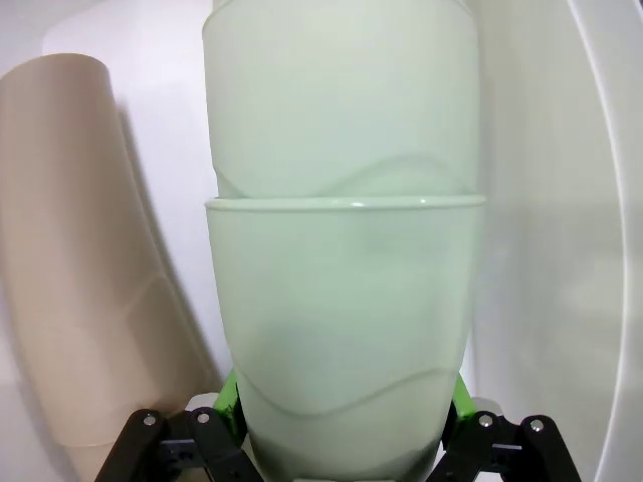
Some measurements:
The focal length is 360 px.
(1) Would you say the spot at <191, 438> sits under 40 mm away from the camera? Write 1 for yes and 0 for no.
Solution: 0
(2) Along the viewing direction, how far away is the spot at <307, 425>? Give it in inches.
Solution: It's roughly 3.1 in from the lens.
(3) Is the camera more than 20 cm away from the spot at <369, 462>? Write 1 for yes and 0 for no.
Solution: 0
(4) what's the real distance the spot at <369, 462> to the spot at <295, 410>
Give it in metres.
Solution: About 0.027 m, straight-line.
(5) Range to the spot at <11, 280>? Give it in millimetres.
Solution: I'd estimate 101 mm.
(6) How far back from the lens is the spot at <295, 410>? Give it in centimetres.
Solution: About 7.8 cm from the camera.
